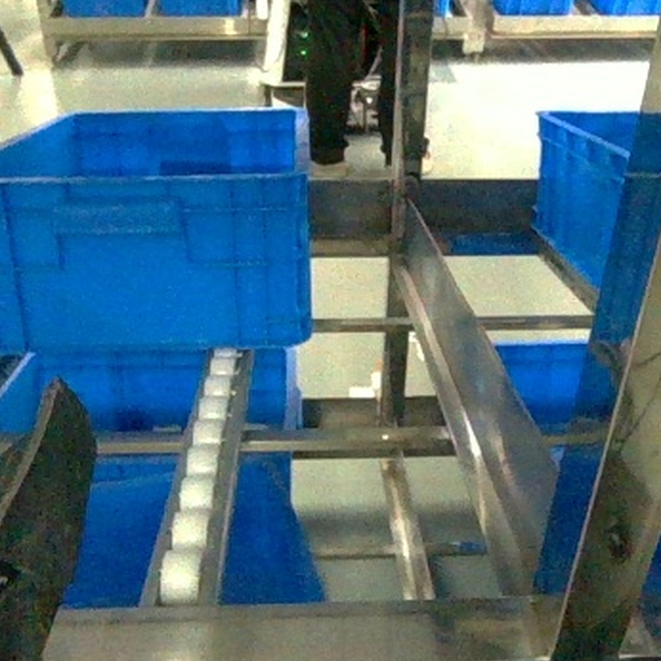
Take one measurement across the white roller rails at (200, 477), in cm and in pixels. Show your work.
Real size: about 4.2 cm
Edges: (177, 472), (235, 486)
Apparent size = sqrt((235 - 177)^2 + (486 - 472)^2) = 60 px
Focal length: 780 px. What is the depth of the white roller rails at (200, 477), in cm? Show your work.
Distance from the camera = focal length * real size / apparent size = 780 * 4.2 / 60 = 54.6 cm
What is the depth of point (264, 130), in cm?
106.2
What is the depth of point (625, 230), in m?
0.293
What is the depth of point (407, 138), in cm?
104.9
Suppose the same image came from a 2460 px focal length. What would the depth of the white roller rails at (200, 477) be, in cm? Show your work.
Distance from the camera = focal length * real size / apparent size = 2460 * 4.2 / 60 = 172.2 cm
